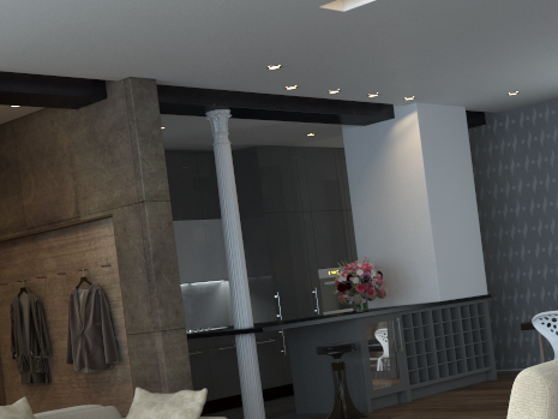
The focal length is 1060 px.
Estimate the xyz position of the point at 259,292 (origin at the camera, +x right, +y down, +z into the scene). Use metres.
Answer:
(-0.23, 0.99, 12.66)

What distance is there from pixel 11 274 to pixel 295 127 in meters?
3.73

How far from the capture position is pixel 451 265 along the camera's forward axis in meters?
11.3

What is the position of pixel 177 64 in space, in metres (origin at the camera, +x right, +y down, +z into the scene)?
(-0.77, -1.08, 8.07)

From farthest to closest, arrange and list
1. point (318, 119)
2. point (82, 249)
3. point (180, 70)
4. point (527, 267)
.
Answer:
point (527, 267) > point (318, 119) > point (82, 249) > point (180, 70)

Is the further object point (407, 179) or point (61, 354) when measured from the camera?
point (407, 179)

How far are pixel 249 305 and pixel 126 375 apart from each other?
1.43 meters

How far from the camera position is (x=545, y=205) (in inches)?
481

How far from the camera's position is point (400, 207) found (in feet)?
37.1

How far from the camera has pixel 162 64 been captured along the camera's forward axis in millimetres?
8007

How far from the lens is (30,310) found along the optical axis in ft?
30.4

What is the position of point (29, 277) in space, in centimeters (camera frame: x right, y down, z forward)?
(-223, 61, 940)

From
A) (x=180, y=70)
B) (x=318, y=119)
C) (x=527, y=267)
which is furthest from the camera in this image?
(x=527, y=267)

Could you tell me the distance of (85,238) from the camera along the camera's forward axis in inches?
348

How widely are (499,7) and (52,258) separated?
422 cm

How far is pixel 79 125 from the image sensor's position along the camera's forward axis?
8.69 meters

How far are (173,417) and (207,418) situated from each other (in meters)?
0.20

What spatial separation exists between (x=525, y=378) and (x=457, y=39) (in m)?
6.44

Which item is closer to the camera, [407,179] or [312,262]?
[407,179]

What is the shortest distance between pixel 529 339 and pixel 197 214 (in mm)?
4098

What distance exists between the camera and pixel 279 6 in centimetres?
689

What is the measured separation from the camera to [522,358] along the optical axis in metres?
12.4

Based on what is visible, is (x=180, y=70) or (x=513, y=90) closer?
(x=180, y=70)
